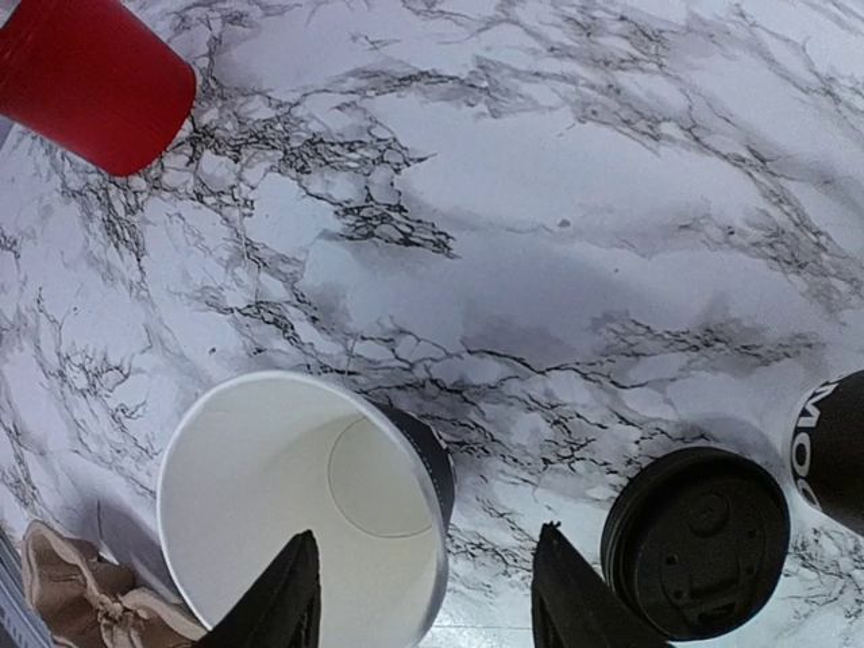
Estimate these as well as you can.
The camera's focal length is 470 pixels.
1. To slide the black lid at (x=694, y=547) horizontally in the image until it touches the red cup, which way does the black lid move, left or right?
Left.
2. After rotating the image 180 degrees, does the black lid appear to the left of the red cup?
Yes.
